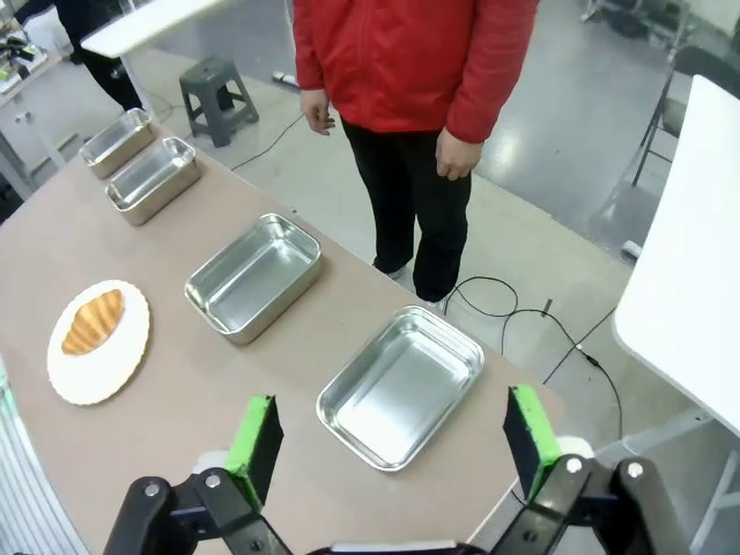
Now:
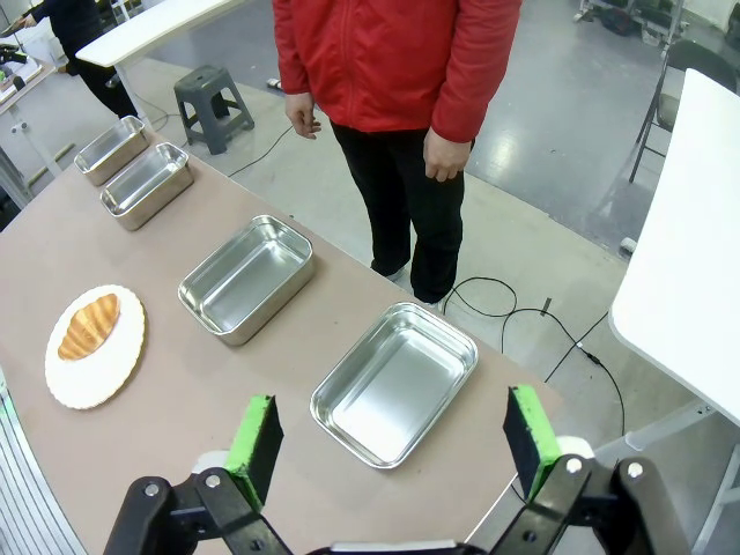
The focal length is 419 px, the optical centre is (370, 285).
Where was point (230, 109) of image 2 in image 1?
[235, 102]
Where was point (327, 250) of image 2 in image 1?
[334, 249]
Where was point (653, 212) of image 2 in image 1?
[659, 219]
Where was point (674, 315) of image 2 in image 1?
[676, 323]
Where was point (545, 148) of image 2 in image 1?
[549, 149]
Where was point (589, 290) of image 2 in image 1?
[590, 293]
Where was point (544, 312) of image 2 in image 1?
[544, 313]
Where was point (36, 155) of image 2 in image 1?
[39, 145]
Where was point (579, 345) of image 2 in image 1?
[579, 347]
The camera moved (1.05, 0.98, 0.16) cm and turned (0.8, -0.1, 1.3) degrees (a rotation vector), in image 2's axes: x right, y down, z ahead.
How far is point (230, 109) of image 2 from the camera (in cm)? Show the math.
Match in image 1: (235, 102)
Lens distortion: too large to triangulate
Depth: about 239.5 cm
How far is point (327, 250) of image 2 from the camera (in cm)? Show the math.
Match in image 1: (334, 249)
Lens distortion: small
Without the rotation = (334, 249) rotated by (-0.8, 0.1, -1.3) degrees = (334, 256)
Parallax in x = 334 - 327 = 7 px, too small to triangulate
Depth: about 62.9 cm
